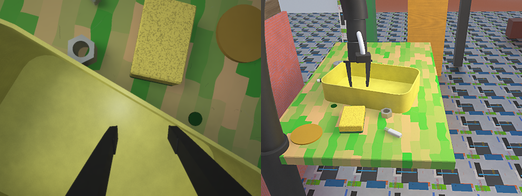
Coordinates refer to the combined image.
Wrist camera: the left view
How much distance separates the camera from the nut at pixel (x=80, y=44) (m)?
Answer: Looks like 0.146 m.
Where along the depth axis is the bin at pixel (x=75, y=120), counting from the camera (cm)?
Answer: Somewhere near 15.1 cm.
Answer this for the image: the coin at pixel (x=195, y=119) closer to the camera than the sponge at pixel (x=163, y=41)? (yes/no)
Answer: No.
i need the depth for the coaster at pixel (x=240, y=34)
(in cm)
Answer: The camera is 16.6 cm from the coaster at pixel (x=240, y=34).
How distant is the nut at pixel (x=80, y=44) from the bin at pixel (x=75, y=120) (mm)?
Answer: It comes to 101 mm.
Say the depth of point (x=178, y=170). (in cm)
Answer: It's about 16.0 cm away.
